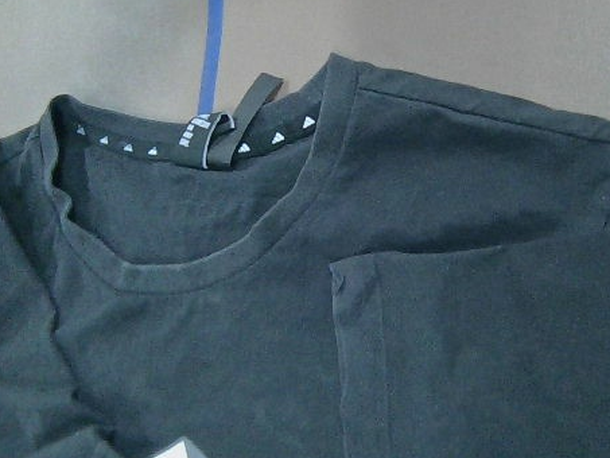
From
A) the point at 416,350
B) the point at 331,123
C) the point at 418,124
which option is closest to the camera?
the point at 416,350

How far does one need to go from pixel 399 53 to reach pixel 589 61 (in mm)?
88

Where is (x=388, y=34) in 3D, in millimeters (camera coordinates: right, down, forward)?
(42, -97, 311)

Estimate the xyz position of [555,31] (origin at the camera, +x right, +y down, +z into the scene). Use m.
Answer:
(0.111, -0.087, 0.272)

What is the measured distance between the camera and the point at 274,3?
0.347 metres

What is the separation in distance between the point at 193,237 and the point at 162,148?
0.059m

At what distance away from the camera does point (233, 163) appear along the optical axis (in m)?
0.343

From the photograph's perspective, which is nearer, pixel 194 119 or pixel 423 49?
pixel 423 49

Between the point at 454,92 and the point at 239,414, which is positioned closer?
the point at 454,92

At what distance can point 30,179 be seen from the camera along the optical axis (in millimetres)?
414

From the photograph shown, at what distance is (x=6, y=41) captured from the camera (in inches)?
17.81

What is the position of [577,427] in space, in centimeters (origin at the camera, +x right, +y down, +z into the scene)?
(10.7, 7.8, 23.6)

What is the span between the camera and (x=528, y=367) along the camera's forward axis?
0.817 feet

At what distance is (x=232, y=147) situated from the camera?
1.130 feet

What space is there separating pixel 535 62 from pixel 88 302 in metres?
0.277

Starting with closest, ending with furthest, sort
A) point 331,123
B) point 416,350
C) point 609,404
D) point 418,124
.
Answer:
1. point 609,404
2. point 416,350
3. point 418,124
4. point 331,123

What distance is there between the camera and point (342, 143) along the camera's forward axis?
310 millimetres

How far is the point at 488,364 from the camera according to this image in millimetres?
256

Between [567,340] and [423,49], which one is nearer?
[567,340]

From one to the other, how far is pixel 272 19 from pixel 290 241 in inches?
4.90

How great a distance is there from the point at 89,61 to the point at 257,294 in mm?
200

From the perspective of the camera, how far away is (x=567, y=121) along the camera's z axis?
26.0 cm

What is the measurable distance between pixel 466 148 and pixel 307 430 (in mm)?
150
